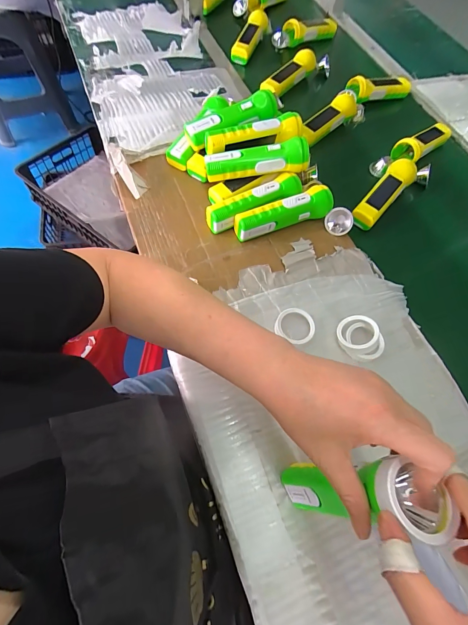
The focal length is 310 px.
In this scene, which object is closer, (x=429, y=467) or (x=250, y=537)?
(x=429, y=467)

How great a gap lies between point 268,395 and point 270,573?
215 millimetres

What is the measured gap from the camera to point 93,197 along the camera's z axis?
121.1 cm

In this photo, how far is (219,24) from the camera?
71.5 cm

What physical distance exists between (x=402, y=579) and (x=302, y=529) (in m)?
0.18

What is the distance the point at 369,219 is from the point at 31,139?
146.4 cm

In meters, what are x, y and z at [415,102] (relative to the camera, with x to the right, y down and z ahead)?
(0.369, -0.427, 0.629)

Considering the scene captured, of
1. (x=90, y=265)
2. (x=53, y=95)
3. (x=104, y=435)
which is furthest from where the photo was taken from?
(x=53, y=95)

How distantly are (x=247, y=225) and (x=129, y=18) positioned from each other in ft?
1.85

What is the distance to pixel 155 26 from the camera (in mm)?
647

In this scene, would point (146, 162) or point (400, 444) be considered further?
point (146, 162)

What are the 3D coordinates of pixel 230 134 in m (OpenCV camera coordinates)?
(-0.006, -0.270, 0.470)

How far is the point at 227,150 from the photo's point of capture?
0.48 metres

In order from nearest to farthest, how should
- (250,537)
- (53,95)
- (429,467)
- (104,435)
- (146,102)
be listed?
(429,467) < (104,435) < (250,537) < (146,102) < (53,95)

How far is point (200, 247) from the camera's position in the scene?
47.7 cm

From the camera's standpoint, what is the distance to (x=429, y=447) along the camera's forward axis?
0.18 m

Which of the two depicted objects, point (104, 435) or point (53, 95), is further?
point (53, 95)

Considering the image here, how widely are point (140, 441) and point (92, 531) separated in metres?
0.07

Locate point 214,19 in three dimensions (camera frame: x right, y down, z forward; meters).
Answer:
(-0.045, -0.673, 0.711)

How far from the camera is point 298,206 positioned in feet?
1.53

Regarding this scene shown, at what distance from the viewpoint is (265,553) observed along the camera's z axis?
318 millimetres

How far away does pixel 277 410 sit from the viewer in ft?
0.75

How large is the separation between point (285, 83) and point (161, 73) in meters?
0.25
